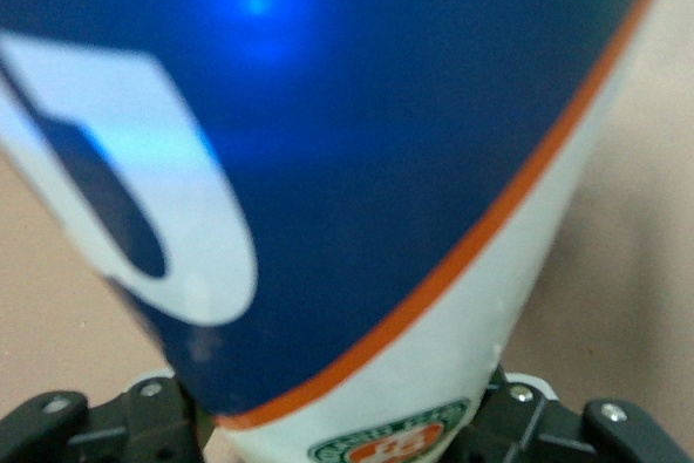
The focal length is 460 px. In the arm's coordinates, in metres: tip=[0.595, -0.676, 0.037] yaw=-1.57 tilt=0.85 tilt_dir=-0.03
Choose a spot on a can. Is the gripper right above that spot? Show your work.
Can: pixel (353, 135)
Spot straight below the gripper: (353, 393)
Gap right in the picture ≈ 0.005 m
Gap up in the picture ≈ -0.018 m (measured in the arm's xy plane; from this camera angle, the point appears above the landing spot)
Picture right, in the arm's axes = (cos(yaw), sin(yaw)) = (cos(-1.57), sin(-1.57)) = (0.001, -1.000)
Picture up, in the arm's axes = (-sin(yaw), cos(yaw)) = (1.000, 0.001)
Move = gap right · picture right + gap up · picture up = 0.005 · (0.001, -1.000) + (-0.018) · (1.000, 0.001) = (-0.018, -0.005) m
Goal = tip + move = (0.595, -0.676) + (-0.018, -0.005) = (0.577, -0.681) m
Length of the move = √((-0.018)² + (-0.005)²) = 0.019 m
Lined up (within 0.02 m)? 0.019 < 0.02, so yes
